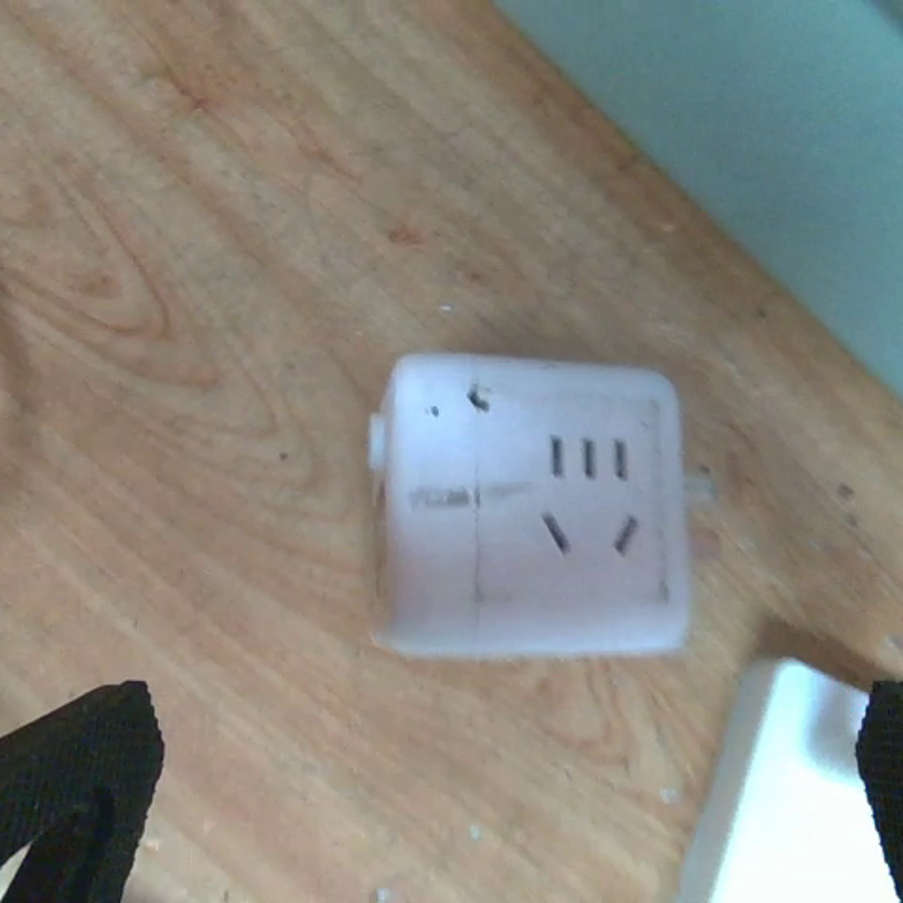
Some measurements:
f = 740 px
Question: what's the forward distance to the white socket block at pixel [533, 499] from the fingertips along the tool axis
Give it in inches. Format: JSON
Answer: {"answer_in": 1.8}

